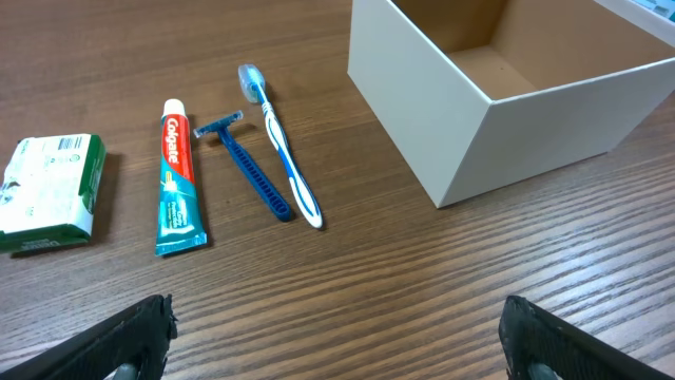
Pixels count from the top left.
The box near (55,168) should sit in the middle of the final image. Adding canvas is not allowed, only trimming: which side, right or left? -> Right.
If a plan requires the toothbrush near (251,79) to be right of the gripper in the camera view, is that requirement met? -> No.
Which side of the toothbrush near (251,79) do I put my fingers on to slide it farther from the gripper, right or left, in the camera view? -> Right.
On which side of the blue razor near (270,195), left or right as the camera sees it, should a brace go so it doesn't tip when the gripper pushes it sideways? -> Left.
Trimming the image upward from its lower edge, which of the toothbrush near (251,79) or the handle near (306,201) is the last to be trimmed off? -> The toothbrush.
